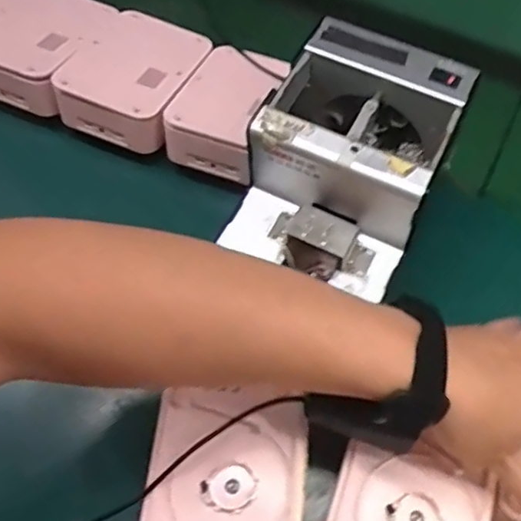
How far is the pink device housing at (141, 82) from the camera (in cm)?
57.0
